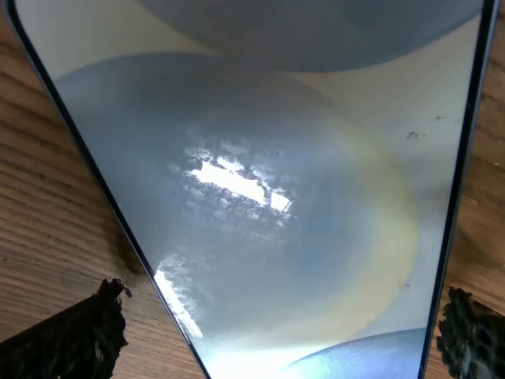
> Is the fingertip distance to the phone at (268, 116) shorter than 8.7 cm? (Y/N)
Y
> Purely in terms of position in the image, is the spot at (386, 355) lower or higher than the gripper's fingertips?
lower
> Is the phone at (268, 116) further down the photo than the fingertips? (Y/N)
N
